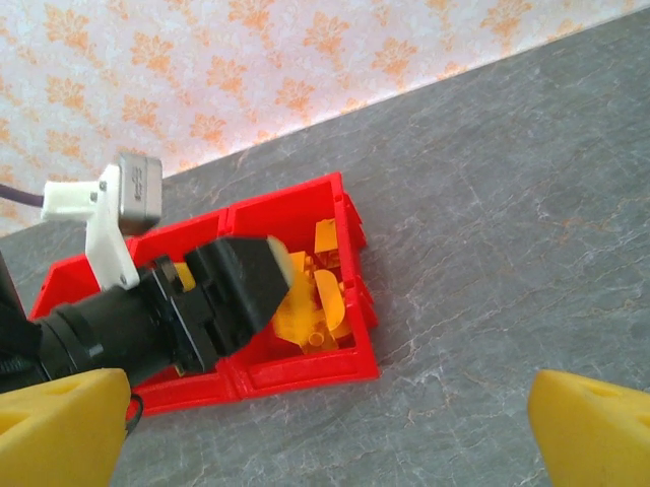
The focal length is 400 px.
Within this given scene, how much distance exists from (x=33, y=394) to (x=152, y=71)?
539mm

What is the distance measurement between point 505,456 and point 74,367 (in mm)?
272

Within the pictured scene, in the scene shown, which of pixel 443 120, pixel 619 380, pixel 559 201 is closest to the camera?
pixel 619 380

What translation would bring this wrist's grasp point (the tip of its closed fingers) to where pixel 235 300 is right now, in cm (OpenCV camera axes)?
(-5.5, 0.0, 13.6)

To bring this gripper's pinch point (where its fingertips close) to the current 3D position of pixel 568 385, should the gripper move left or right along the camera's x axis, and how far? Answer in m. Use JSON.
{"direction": "right", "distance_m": 0.049}

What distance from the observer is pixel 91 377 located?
0.272 ft

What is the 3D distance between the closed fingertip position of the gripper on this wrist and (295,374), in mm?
239

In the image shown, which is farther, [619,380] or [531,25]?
[531,25]

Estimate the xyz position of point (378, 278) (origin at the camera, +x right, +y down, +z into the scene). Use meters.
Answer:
(0.048, 0.037, 0.386)

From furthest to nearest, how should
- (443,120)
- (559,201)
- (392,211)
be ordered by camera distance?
(443,120) > (392,211) > (559,201)

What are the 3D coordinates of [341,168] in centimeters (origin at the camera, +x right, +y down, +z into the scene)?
(1.6, -8.8, 49.2)

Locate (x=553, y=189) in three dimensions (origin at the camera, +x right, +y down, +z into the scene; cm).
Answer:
(21.1, -4.8, 37.1)

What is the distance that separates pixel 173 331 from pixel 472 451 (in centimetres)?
22.2

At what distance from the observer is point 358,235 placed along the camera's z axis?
383 mm

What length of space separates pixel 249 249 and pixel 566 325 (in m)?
0.247

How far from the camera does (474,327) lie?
328 millimetres

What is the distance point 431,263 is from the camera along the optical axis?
0.375m

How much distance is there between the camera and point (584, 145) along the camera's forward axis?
385mm

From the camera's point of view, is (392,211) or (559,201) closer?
(559,201)

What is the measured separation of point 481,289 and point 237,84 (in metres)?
0.413

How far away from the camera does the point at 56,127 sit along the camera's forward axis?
0.576 metres

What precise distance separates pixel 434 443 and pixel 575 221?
0.224m

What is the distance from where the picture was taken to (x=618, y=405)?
7.2 cm

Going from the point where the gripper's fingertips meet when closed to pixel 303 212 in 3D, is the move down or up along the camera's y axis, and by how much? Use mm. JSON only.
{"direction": "up", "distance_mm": 63}

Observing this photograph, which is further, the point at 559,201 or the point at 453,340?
the point at 559,201

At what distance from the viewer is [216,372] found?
1.114ft

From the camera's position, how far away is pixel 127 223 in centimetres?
23.0
